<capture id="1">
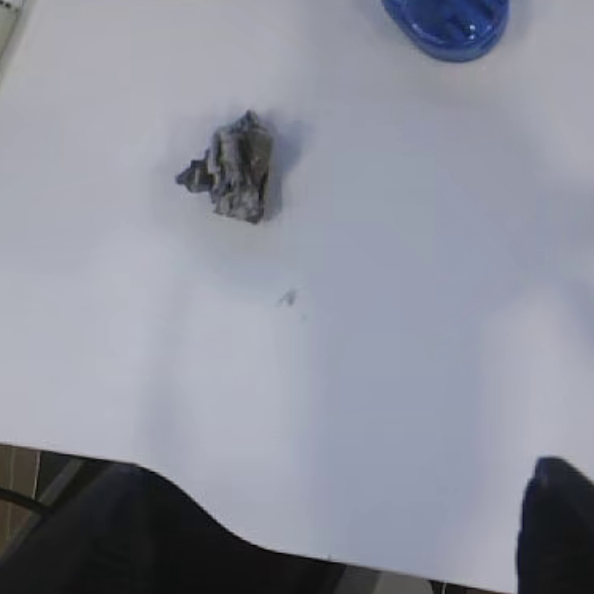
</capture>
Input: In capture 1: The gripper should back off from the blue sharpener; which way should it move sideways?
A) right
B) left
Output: B) left
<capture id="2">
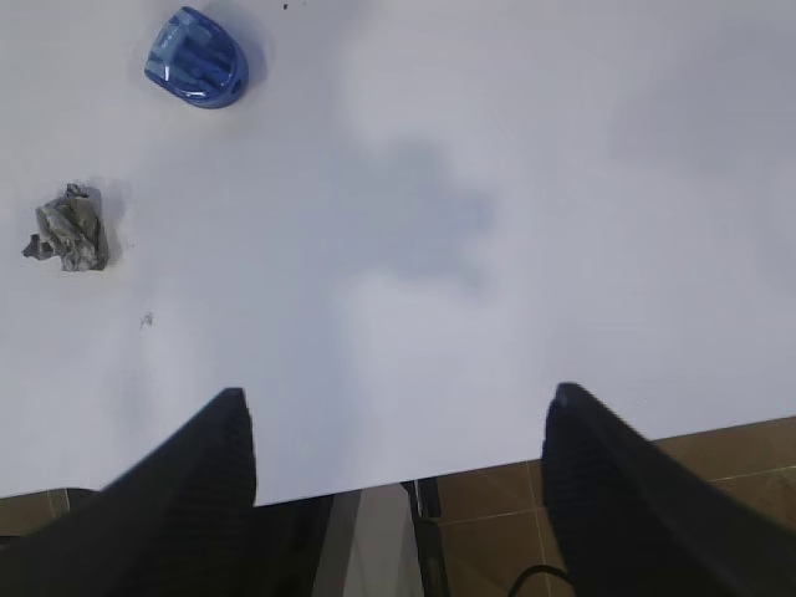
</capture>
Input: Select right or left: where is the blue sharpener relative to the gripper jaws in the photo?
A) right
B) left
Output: B) left
